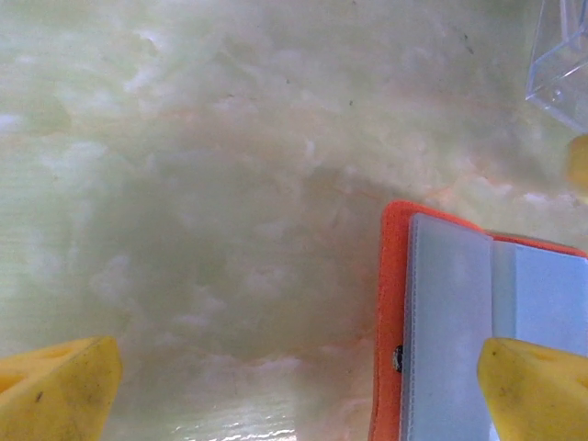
The camera's distance to the card holder @ (450, 312) comes out to 0.123 m.
The lateral offset of the card holder @ (450, 312) from the gripper fingertips is 0.052 m right.
